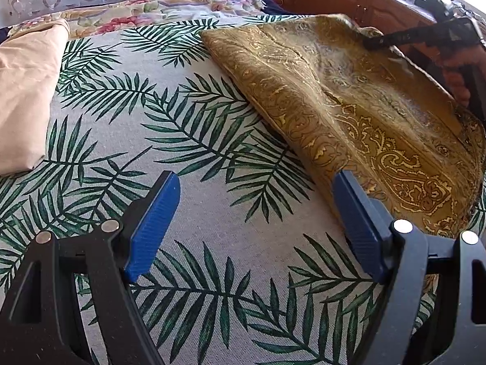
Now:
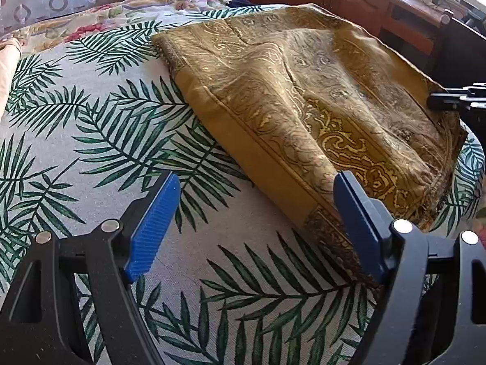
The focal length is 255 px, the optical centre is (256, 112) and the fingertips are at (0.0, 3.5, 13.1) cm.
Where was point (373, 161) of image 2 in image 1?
[428, 175]
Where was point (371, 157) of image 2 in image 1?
[426, 172]
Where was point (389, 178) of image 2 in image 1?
[445, 188]
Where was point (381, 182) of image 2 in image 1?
[438, 192]
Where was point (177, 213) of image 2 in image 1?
[263, 204]
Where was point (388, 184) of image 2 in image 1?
[445, 193]
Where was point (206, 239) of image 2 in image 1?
[292, 228]
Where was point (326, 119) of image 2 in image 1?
[381, 138]
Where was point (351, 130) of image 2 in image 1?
[405, 148]
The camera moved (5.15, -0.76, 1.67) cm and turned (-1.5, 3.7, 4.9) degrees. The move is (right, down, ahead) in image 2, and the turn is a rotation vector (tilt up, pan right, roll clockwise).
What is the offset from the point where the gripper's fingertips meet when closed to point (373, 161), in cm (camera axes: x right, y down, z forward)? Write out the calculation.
Same point in image 1: (428, 175)
Lens distortion: too large to triangulate
Estimated depth ≈ 17.8 cm
Right of the camera ≈ 8.9 cm
Down from the camera ≈ 3.8 cm
From the fingertips = (right, down, depth) - fingertips = (8.9, 3.8, 17.8) - (0.0, 3.5, 13.1) = (8.9, 0.3, 4.7) cm
Between the fingers? no
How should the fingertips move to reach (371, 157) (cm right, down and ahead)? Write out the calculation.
Same point in image 1: (426, 172)
Lens distortion: too large to triangulate
Estimated depth ≈ 18.0 cm
Right of the camera ≈ 8.9 cm
Down from the camera ≈ 3.5 cm
From the fingertips = (right, down, depth) - fingertips = (8.9, 3.5, 18.0) - (0.0, 3.5, 13.1) = (8.9, 0.0, 4.9) cm
Between the fingers? no
